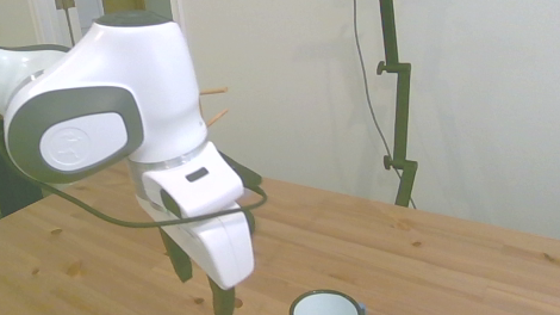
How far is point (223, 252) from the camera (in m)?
0.430
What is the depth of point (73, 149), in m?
0.388
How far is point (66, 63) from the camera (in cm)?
40.4
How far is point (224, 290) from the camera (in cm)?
50.3
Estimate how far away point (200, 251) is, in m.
0.462
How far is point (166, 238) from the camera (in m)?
0.575
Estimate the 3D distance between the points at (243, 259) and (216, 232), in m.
0.044
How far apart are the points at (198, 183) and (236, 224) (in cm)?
5.2
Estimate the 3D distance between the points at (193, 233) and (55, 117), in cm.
18.2
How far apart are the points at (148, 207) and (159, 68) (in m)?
0.220
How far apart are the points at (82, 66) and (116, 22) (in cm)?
4.8
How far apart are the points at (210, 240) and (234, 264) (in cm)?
3.8
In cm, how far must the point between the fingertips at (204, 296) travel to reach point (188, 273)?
4.0
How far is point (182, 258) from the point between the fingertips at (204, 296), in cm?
5.1
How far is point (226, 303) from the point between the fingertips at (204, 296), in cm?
6.0
